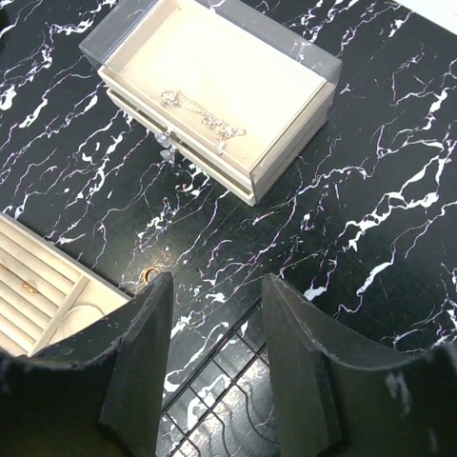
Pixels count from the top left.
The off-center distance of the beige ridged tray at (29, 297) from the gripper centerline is 22cm to the left.
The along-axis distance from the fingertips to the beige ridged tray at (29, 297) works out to 14cm.
